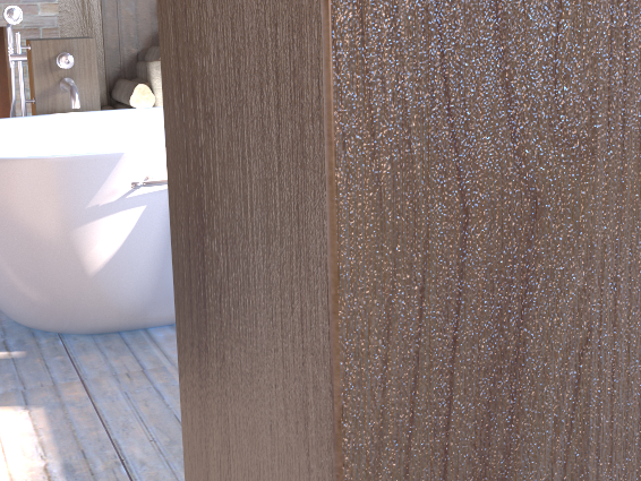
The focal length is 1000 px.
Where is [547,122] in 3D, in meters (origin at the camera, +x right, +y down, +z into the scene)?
(0.09, -0.04, 0.38)

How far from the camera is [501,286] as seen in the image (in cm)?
39

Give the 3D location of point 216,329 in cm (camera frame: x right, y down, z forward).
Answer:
(-5, 5, 52)

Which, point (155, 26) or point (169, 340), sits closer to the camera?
point (169, 340)

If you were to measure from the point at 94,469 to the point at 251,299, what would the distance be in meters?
2.13

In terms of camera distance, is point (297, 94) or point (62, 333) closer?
point (297, 94)

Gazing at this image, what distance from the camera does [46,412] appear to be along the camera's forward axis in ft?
9.16

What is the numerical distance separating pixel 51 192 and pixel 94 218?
0.16 metres

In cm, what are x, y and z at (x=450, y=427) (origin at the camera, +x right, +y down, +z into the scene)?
(5, 7, 39)

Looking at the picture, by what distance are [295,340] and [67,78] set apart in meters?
3.94

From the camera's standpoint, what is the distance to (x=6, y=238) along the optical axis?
3143 millimetres

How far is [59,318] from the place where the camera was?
10.9 ft

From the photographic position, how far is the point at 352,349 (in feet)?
1.21

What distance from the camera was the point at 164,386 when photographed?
2.95 meters

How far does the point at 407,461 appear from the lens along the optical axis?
1.27ft

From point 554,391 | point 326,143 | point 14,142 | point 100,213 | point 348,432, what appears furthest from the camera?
point 14,142

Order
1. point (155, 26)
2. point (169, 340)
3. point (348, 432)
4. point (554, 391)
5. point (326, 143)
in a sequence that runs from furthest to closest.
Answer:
point (155, 26) → point (169, 340) → point (554, 391) → point (348, 432) → point (326, 143)

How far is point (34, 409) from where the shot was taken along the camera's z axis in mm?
2816

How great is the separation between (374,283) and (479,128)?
0.07 m

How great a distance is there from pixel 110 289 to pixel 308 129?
2987mm

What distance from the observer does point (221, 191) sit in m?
0.48

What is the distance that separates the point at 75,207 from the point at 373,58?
2.86 m

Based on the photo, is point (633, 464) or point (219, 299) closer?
point (633, 464)
